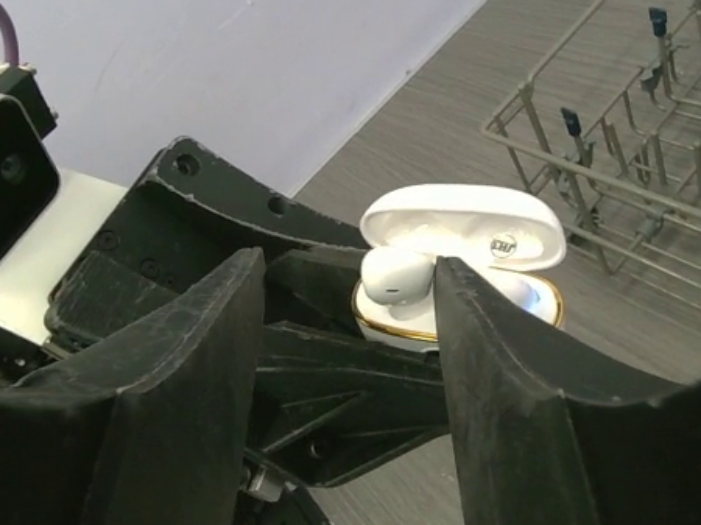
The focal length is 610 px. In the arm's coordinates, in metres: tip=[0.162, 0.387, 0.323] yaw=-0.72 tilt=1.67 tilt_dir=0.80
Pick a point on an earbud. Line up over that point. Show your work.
Earbud: pixel (398, 276)
Going straight down, the gripper lands at: (363, 292)
Offset right in the image ~ 0.011 m
Offset up in the image ~ 0.000 m
Image right, in the arm's axes = (cos(yaw), sin(yaw)) = (cos(-0.72), sin(-0.72)) = (0.752, -0.659)
Image up, in the arm's axes = (-sin(yaw), cos(yaw)) = (0.659, 0.752)
Move = offset right * image right + offset up * image up = 0.011 * (0.752, -0.659) + 0.000 * (0.659, 0.752) = (0.008, -0.007) m
New position = tip + move = (0.162, 0.387) + (0.008, -0.007) = (0.170, 0.380) m
Length of the move = sqrt(0.008**2 + (-0.007)**2) = 0.011 m
Lined up already (within 0.02 m)? 0.011 < 0.02, so yes
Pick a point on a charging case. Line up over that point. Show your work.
Charging case: pixel (499, 229)
Going straight down, the gripper lands at: (363, 292)
Offset right in the image ~ 0.036 m
Offset up in the image ~ 0.009 m
Image right, in the arm's axes = (cos(yaw), sin(yaw)) = (cos(-0.72), sin(-0.72)) = (0.752, -0.659)
Image up, in the arm's axes = (-sin(yaw), cos(yaw)) = (0.659, 0.752)
Move = offset right * image right + offset up * image up = 0.036 * (0.752, -0.659) + 0.009 * (0.659, 0.752) = (0.033, -0.017) m
New position = tip + move = (0.162, 0.387) + (0.033, -0.017) = (0.195, 0.370) m
Length of the move = sqrt(0.033**2 + (-0.017)**2) = 0.037 m
Lined up already (within 0.02 m)? 0.037 >= 0.02, so no
